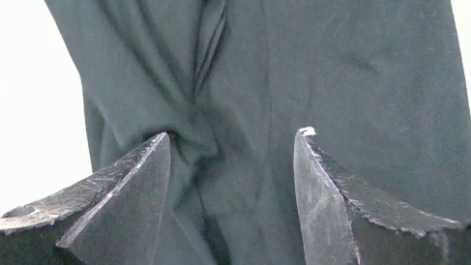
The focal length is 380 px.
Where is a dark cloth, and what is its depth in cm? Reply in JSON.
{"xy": [237, 7], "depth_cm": 24.6}
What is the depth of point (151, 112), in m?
0.229
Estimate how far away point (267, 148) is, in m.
0.242
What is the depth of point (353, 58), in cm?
23.7
